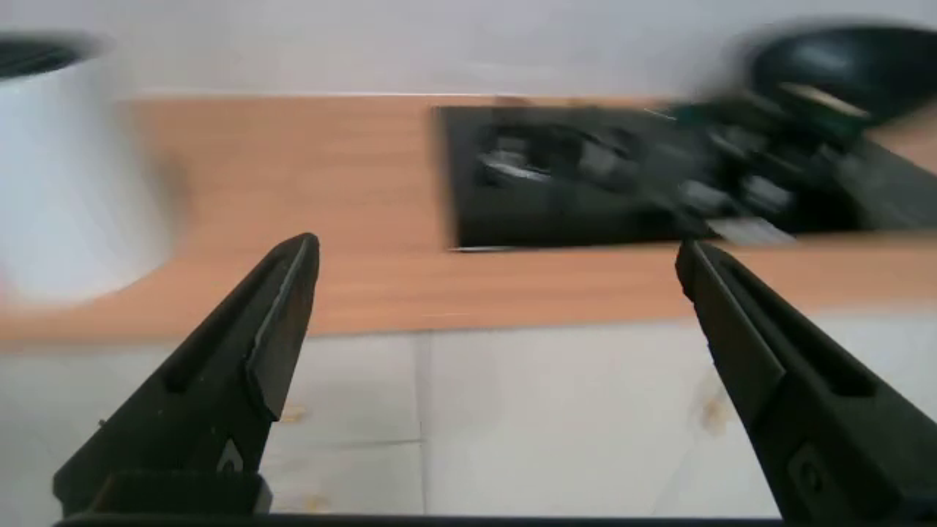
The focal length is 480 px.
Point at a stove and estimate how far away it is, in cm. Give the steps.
Pixel: (567, 176)
Endpoints: (447, 179), (918, 168)
Size in the image = √((918 − 447)² + (179 − 168)²) = 471 px
Actual size ≈ 60.0 cm
Distance = focal length × actual size / size in the image = 480 × 60.0 / 471 = 61.1 cm
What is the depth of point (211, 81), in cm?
80.5
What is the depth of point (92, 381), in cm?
39.9
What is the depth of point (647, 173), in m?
0.65
